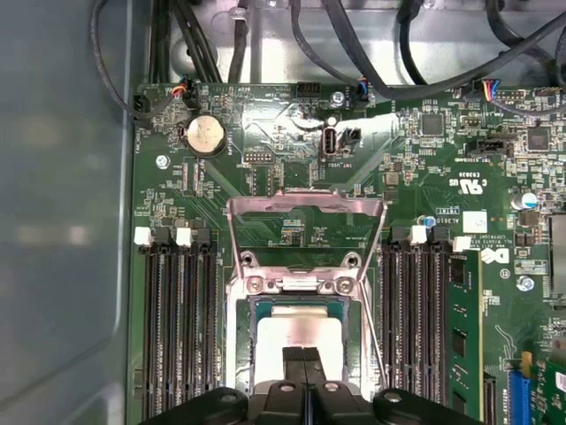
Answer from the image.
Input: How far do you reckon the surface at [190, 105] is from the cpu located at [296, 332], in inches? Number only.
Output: 5.1
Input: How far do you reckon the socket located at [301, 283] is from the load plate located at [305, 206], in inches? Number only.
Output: 1.6
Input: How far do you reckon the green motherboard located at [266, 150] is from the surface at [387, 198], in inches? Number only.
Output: 2.7
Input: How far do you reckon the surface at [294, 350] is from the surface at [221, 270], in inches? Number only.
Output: 2.3
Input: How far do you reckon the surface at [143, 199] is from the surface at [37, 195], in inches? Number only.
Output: 2.8
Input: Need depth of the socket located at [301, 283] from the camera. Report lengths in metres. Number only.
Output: 0.181
